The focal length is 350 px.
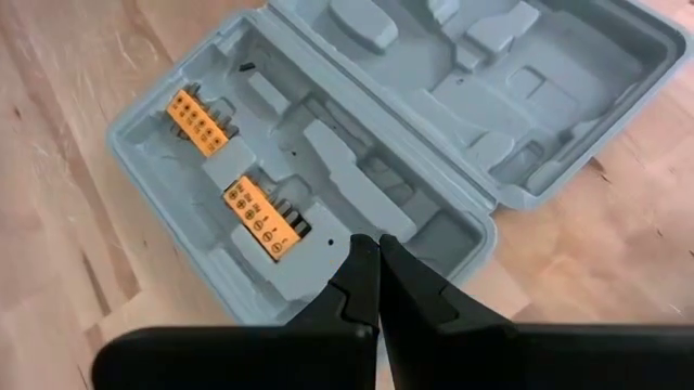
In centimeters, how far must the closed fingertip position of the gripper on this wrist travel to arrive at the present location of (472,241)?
7.3

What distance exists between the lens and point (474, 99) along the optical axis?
18.7cm

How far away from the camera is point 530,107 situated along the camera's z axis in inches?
7.22

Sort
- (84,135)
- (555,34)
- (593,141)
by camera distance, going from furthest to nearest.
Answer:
1. (84,135)
2. (555,34)
3. (593,141)

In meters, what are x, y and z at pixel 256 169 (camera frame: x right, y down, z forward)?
(-0.051, -0.016, 0.195)

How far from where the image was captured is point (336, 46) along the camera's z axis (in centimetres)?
21.4

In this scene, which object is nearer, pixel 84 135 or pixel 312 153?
pixel 312 153

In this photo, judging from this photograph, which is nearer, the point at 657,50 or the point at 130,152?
the point at 657,50

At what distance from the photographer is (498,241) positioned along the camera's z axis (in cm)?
17.9

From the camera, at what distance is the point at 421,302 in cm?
6.5

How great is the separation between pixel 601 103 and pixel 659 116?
33mm

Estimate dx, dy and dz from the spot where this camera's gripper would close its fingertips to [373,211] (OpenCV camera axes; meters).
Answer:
(0.002, -0.011, 0.068)

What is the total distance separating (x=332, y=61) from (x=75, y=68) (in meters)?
0.21

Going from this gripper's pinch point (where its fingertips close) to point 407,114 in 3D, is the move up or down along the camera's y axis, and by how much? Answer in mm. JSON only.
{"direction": "up", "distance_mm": 60}

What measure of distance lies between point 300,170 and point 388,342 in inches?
4.94

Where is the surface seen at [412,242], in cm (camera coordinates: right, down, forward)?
(3.2, 2.2, 17.5)

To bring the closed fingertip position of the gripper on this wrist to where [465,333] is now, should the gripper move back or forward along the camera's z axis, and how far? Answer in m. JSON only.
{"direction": "back", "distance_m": 0.059}

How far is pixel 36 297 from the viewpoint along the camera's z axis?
217mm

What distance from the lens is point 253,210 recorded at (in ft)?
0.61

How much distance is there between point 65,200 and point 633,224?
33.3 centimetres

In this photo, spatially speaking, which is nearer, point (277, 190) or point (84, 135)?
point (277, 190)

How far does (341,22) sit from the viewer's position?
0.21 metres

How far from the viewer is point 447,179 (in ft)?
0.55

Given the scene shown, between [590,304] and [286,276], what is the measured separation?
0.477 feet

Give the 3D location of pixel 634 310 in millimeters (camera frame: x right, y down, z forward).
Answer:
(132, 52, 160)

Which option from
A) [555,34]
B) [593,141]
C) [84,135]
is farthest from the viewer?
[84,135]

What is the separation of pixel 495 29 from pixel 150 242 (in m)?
0.23
